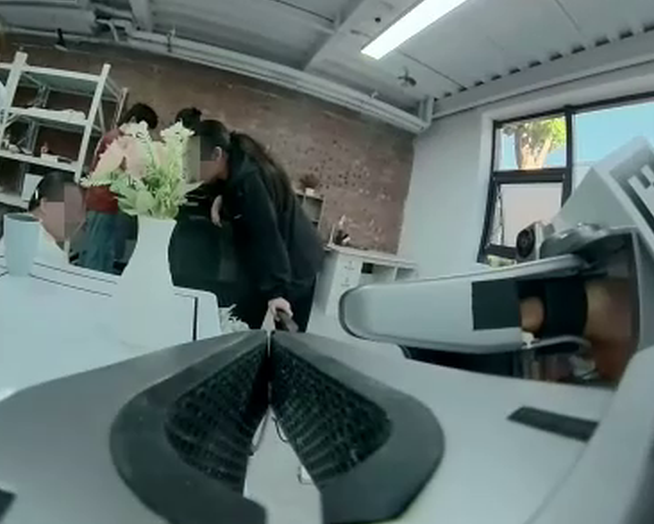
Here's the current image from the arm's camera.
**Depth-wise, which is further back, pixel <494, 188> or pixel <233, 43>?**
Pixel <494, 188>

**between pixel <183, 321> and pixel <404, 154> which is further from camera**
Pixel <404, 154>

**Looking at this photo, is the vase farther from the camera than pixel <467, 81>? Yes or no?**
No

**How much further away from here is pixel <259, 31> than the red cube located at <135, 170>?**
Red cube not found

